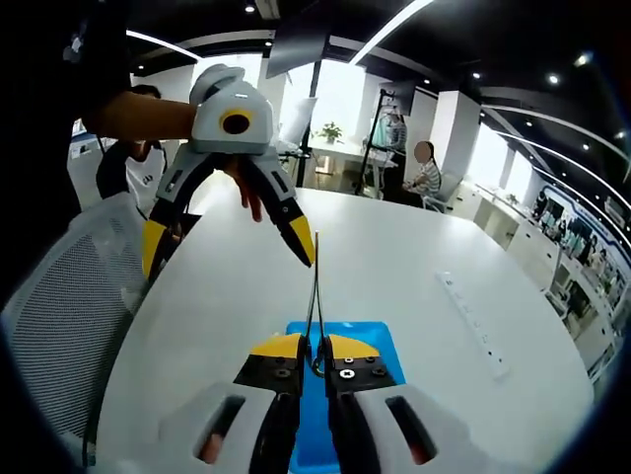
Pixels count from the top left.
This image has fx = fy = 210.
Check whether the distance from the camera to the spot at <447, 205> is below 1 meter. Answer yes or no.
No.
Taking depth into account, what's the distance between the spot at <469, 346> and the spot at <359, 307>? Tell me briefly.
approx 0.225 meters
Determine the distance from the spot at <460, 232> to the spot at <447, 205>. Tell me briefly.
Around 1.456 meters, point to point.
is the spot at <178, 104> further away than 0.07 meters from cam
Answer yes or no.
Yes.
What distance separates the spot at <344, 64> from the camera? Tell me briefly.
2.927 meters from the camera.
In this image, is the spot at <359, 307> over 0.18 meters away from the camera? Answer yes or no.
Yes.
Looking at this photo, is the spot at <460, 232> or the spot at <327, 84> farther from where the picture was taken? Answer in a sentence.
My answer is the spot at <327, 84>.
